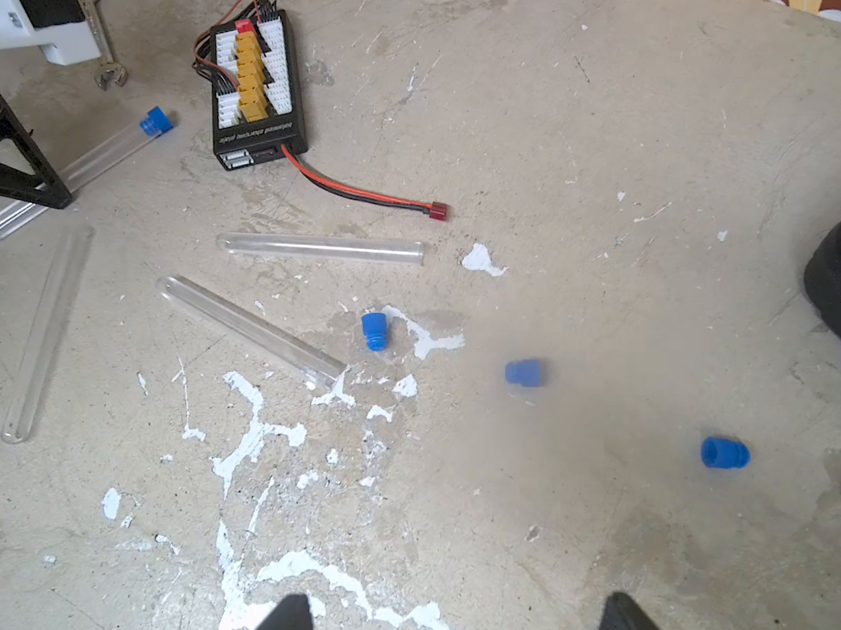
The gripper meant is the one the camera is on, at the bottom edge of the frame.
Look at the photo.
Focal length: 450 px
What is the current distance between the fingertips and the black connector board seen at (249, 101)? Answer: The fingertips are 38.0 centimetres from the black connector board seen at (249, 101).
